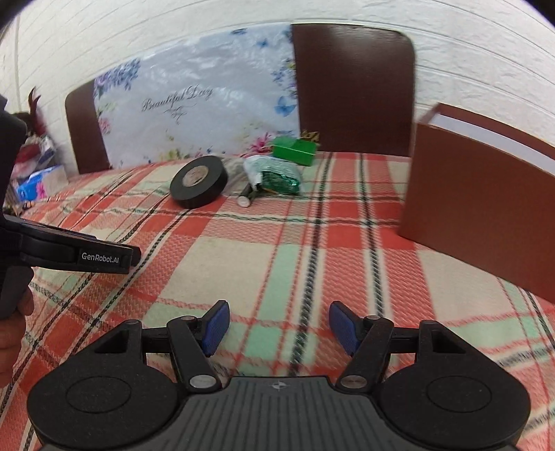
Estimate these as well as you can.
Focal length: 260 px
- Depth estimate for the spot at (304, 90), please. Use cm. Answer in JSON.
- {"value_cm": 37.1}
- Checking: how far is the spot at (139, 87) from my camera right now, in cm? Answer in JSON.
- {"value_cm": 39.5}
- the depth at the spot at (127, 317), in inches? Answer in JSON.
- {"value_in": 6.2}
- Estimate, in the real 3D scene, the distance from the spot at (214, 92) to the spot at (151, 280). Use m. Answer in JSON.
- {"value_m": 0.363}
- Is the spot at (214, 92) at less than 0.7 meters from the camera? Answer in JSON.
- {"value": true}
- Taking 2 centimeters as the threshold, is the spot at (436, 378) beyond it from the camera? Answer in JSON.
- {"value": true}
